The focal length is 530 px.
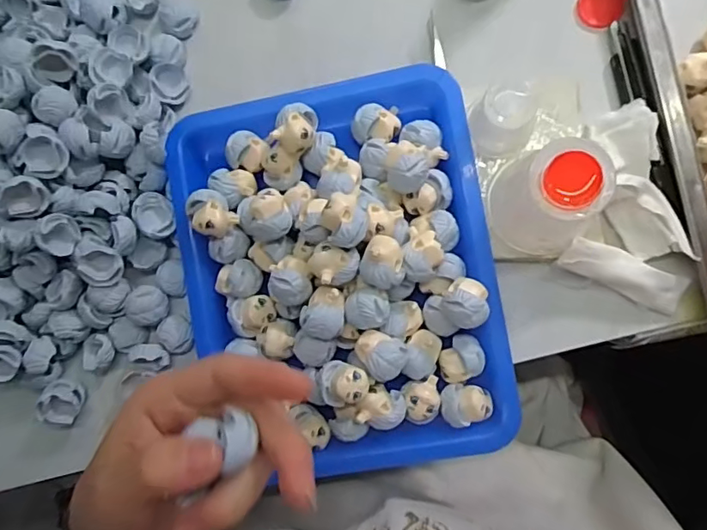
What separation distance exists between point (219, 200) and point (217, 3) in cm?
13.2

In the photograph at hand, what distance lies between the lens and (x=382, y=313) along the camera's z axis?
28.0 centimetres

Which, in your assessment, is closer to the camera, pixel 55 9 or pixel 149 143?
pixel 149 143

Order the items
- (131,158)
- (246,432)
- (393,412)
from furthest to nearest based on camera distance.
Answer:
(131,158)
(393,412)
(246,432)

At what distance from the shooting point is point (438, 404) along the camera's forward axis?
29.4 cm

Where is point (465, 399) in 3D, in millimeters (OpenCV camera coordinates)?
(61, 74, 290)

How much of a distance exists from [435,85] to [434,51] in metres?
0.03

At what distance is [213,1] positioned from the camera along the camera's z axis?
334 millimetres

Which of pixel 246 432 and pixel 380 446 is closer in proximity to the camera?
pixel 246 432

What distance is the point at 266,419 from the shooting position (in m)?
0.20

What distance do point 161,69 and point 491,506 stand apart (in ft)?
1.12

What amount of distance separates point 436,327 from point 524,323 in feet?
0.18

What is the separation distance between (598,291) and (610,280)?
13 millimetres

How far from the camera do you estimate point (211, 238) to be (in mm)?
306

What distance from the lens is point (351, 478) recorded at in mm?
362

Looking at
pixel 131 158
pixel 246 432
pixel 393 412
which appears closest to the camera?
pixel 246 432

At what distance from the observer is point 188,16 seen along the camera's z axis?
0.33m

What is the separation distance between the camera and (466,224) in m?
0.30

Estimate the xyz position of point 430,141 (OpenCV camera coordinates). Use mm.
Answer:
(43, -69, 301)

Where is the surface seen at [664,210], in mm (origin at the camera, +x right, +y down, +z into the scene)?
(169, -29, 292)

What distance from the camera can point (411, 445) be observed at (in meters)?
0.30

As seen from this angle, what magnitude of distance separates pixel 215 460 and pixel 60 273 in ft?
0.63
